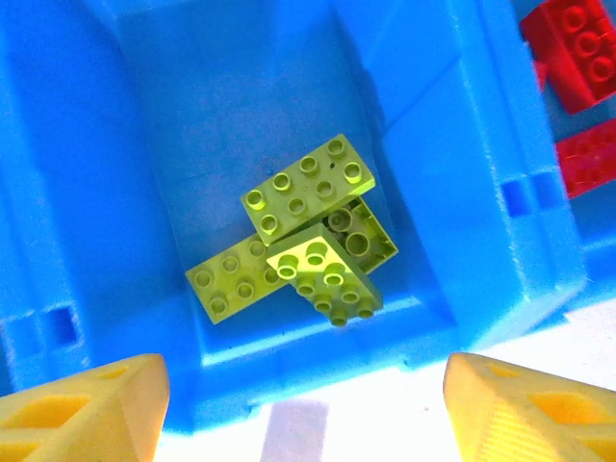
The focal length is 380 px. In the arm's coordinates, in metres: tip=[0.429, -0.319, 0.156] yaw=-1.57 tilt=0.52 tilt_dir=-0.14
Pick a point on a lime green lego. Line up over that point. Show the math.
Lime green lego: pixel (332, 175)
Going straight down, the gripper lands at: (286, 305)
Offset right in the image ≈ 0.023 m
Offset up in the image ≈ 0.069 m
Image right, in the arm's axes = (cos(yaw), sin(yaw)) = (cos(-1.57), sin(-1.57)) = (0.001, -1.000)
Image up, in the arm's axes = (-sin(yaw), cos(yaw)) = (1.000, 0.001)
Move = offset right · image right + offset up · image up = 0.023 · (0.001, -1.000) + 0.069 · (1.000, 0.001) = (0.069, -0.023) m
Goal = tip + move = (0.429, -0.319) + (0.069, -0.023) = (0.498, -0.342) m
Length of the move = √(0.069² + (-0.023)²) = 0.073 m
Lined up to begin with (within 0.02 m)? 0.073 ≥ 0.02, so no
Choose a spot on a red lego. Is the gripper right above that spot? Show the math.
Red lego: pixel (587, 154)
Going straight down, the gripper lands at: (286, 305)
Offset right in the image ≈ 0.170 m
Offset up in the image ≈ 0.084 m
Image right, in the arm's axes = (cos(yaw), sin(yaw)) = (cos(-1.57), sin(-1.57)) = (0.001, -1.000)
Image up, in the arm's axes = (-sin(yaw), cos(yaw)) = (1.000, 0.001)
Move = offset right · image right + offset up · image up = 0.170 · (0.001, -1.000) + 0.084 · (1.000, 0.001) = (0.084, -0.170) m
Goal = tip + move = (0.429, -0.319) + (0.084, -0.170) = (0.513, -0.489) m
Length of the move = √(0.084² + (-0.170)²) = 0.190 m
Lined up (within 0.02 m)? 0.190 ≥ 0.02, so no
